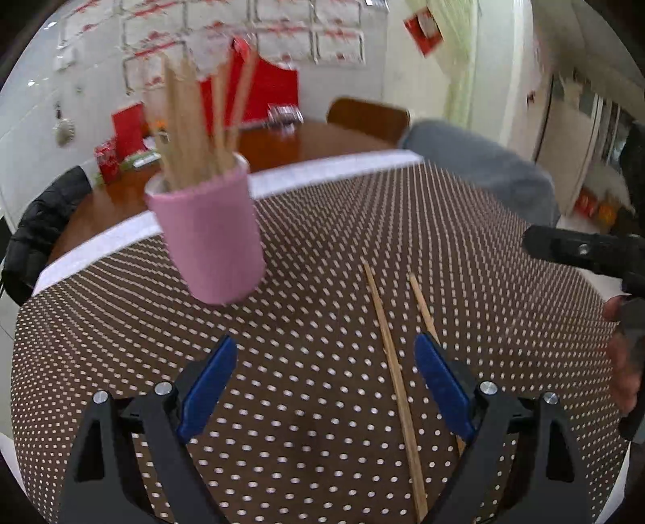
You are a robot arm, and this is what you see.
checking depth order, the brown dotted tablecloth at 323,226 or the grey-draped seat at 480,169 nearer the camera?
The brown dotted tablecloth is the nearer one.
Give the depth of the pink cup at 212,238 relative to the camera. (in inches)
It's roughly 6.6 inches from the lens.
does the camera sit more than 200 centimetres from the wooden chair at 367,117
No
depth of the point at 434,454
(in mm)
It's 118 millimetres away.
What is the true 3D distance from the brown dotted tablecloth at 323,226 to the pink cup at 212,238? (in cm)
That's roughly 14.5 centimetres.
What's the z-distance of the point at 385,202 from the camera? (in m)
Maybe 0.331 metres.
